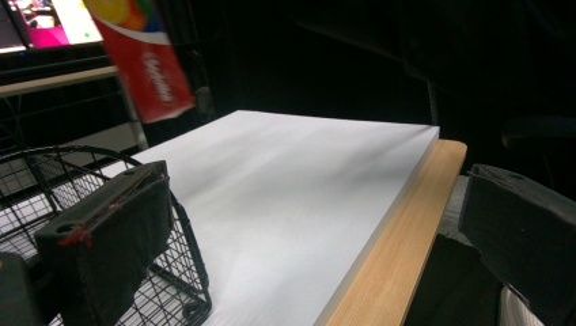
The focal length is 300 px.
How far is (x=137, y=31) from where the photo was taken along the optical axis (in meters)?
0.270

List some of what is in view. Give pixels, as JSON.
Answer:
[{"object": "basket", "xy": [186, 261]}]

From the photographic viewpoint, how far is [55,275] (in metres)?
0.055

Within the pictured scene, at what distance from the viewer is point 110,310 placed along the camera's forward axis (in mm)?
62

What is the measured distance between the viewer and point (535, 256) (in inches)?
2.66

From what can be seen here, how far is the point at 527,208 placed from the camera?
0.069 m

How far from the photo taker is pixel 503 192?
7.5 centimetres

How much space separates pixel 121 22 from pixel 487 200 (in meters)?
0.305

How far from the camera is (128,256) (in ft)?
0.223

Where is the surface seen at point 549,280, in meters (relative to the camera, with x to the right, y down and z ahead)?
(0.058, 0.026, 0.065)

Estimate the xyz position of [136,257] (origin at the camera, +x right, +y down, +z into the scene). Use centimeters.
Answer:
(-3.7, 2.3, 7.1)

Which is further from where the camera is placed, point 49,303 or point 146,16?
point 146,16

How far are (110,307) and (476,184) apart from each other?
96mm

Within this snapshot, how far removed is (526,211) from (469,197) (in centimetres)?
1.7

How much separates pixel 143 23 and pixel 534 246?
31.6 centimetres

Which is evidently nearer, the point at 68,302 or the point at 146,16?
the point at 68,302

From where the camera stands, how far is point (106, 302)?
6.1 cm
